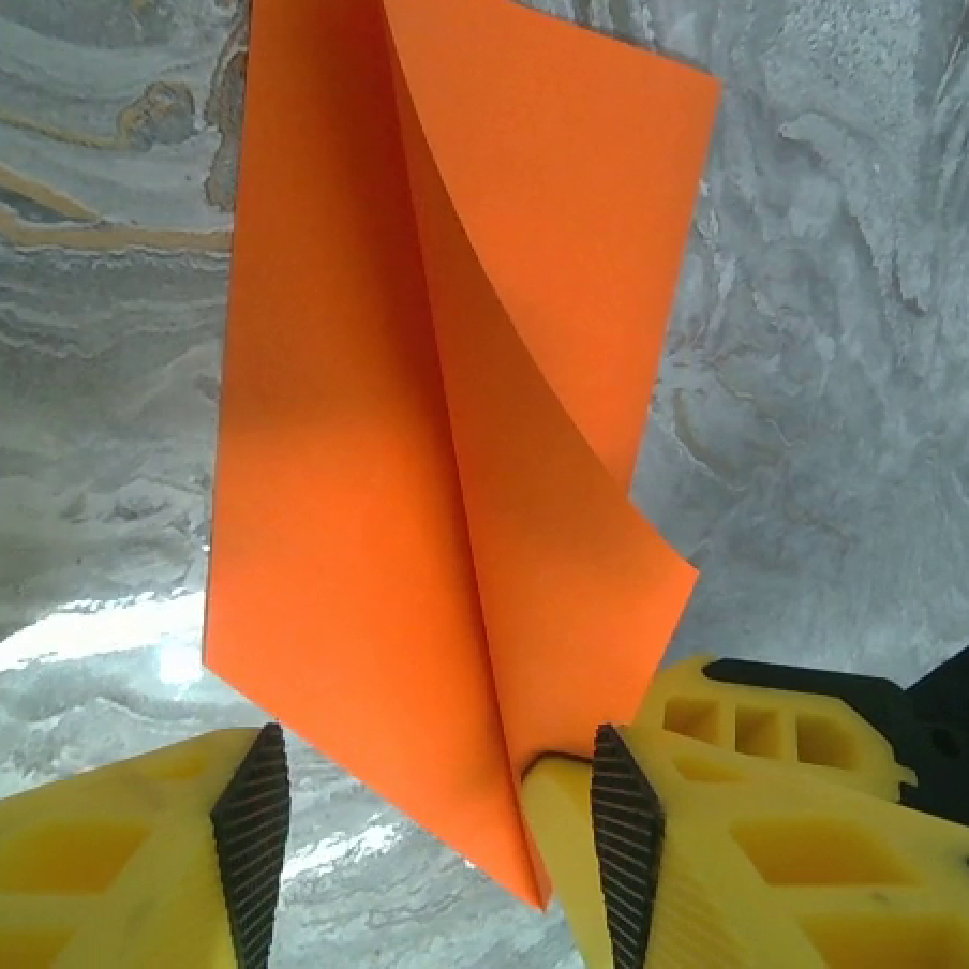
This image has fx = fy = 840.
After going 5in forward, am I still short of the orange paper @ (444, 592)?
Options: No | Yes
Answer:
No
